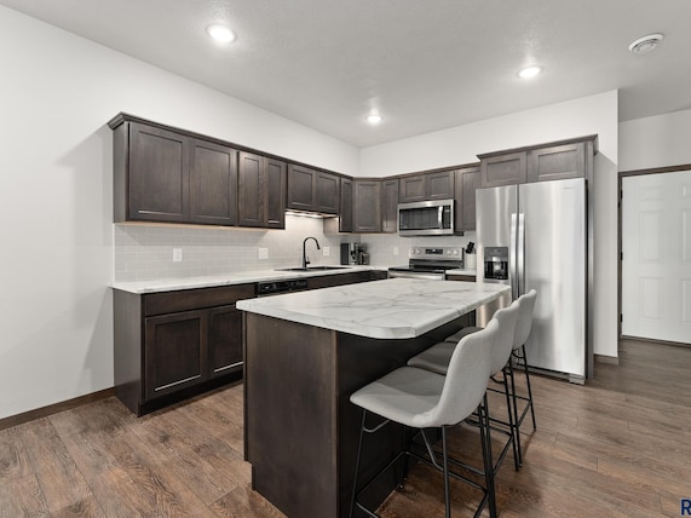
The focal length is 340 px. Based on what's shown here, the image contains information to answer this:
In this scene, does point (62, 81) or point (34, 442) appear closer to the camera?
point (34, 442)

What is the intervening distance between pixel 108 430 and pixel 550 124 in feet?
16.2

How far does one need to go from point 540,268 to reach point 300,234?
283 centimetres

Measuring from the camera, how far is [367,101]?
3.78m

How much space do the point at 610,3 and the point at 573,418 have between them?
2.82 meters

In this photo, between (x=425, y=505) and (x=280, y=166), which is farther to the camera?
(x=280, y=166)

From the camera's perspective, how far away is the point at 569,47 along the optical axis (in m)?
2.74

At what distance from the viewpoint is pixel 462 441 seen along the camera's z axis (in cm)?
218

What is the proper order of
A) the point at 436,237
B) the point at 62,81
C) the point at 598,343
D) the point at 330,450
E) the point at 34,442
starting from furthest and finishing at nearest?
the point at 436,237 → the point at 598,343 → the point at 62,81 → the point at 34,442 → the point at 330,450

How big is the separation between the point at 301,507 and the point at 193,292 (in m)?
1.79

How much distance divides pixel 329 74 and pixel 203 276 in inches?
89.3

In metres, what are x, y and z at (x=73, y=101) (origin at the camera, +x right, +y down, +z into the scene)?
(-2.06, -1.20, 2.62)

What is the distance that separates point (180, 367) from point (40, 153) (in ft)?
6.07

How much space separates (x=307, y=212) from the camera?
432 centimetres

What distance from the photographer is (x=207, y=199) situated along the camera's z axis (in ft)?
10.3

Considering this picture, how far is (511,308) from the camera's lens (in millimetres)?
1664

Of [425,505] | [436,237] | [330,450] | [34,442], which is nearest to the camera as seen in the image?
[330,450]

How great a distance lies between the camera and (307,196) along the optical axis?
4.22 metres

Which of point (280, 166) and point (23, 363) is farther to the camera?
point (280, 166)

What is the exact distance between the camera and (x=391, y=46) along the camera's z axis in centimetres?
275

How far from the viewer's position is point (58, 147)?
2560mm

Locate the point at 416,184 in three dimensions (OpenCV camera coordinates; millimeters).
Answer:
(977, -1015, 4693)

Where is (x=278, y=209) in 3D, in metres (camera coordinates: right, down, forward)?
(-0.74, -0.54, 3.82)
